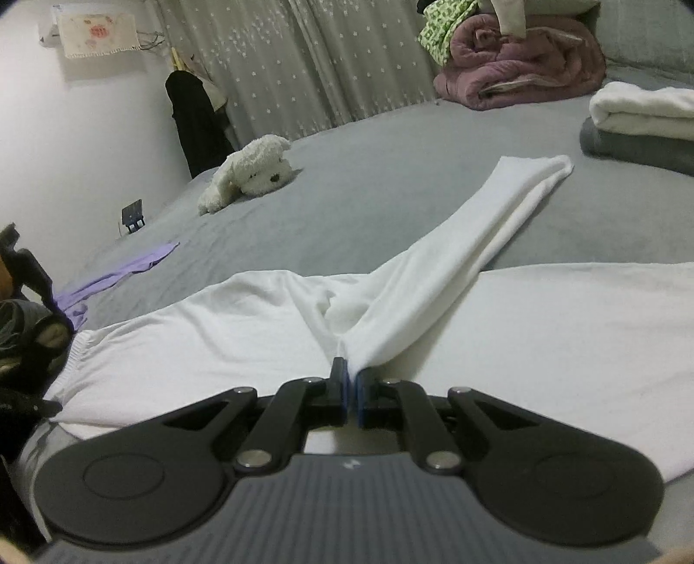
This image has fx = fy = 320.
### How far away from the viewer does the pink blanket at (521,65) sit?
Around 646 mm.

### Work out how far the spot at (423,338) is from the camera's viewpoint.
The spot at (423,338) sits about 152 mm away.

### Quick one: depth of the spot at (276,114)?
Maybe 2189 mm.

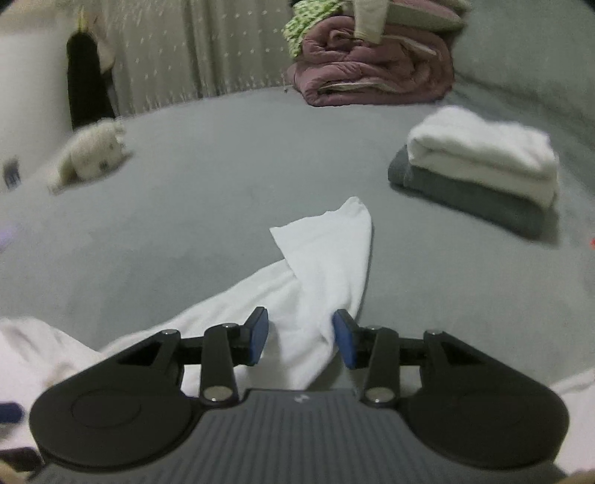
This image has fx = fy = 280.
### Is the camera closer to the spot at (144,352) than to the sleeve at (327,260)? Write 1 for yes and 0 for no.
1

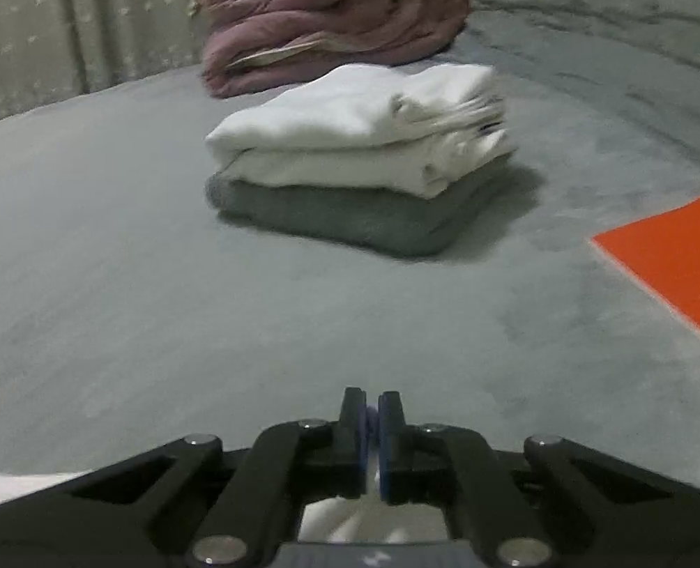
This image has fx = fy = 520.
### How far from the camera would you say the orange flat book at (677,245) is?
That's 269 mm.

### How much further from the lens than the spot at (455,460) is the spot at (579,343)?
141 mm more distance.

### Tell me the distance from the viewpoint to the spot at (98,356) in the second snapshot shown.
It's roughly 150 mm from the lens.

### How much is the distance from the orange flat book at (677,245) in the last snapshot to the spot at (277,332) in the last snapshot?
Close to 239 mm.

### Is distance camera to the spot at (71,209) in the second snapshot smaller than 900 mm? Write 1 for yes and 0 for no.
1

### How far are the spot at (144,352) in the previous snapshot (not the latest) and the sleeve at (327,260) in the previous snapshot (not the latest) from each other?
~159 mm

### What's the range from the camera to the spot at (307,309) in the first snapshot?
Somewhere near 215 mm.

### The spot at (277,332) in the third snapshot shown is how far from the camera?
It's roughly 265 mm from the lens.

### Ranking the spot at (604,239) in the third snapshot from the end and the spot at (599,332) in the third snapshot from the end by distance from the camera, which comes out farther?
I'd go with the spot at (604,239) in the third snapshot from the end.

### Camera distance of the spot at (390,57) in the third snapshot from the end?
Somewhere near 1858 mm.

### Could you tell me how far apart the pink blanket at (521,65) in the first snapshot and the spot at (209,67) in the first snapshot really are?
It comes to 2392 mm.

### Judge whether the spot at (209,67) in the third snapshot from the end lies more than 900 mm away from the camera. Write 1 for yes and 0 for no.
1

